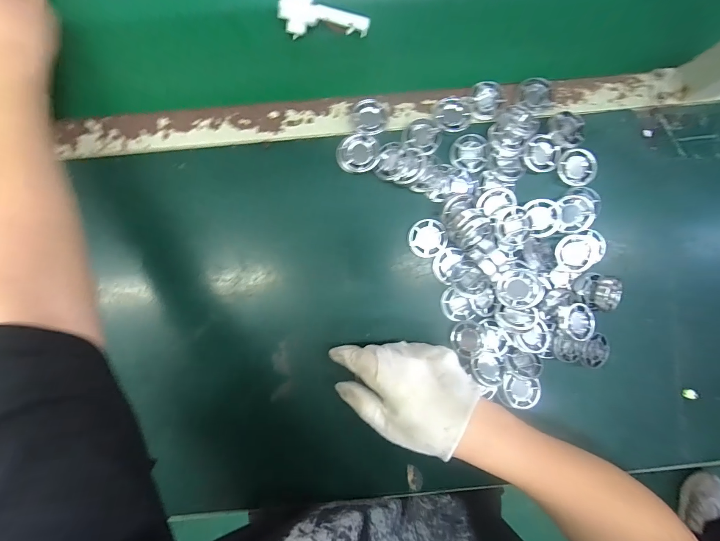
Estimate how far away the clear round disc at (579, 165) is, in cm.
34.3
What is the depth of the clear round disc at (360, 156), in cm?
34.5
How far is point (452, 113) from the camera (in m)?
0.343
